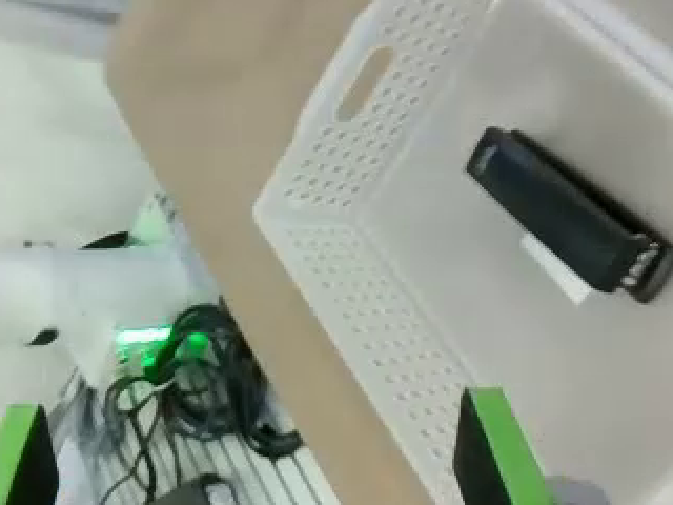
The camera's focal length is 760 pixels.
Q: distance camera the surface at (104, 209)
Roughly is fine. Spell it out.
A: two hundred six centimetres
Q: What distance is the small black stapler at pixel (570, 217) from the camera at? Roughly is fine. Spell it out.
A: thirty-four centimetres
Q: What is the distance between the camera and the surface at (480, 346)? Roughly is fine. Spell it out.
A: forty-three centimetres
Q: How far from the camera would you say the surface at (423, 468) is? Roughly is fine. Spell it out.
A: thirty-seven centimetres
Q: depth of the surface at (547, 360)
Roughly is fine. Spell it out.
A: forty centimetres
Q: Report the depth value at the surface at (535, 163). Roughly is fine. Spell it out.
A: thirty-seven centimetres
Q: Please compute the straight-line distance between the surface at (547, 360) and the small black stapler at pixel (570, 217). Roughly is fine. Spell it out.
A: nine centimetres
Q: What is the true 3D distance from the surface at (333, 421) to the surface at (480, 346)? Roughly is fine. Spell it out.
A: thirteen centimetres
